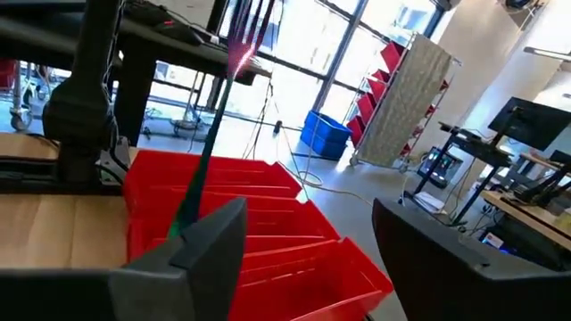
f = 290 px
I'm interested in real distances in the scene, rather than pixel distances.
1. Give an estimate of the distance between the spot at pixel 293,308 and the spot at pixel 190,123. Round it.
273 cm
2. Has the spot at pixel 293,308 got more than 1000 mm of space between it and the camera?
no
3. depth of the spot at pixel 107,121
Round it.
42 cm
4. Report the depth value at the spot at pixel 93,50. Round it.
39 cm
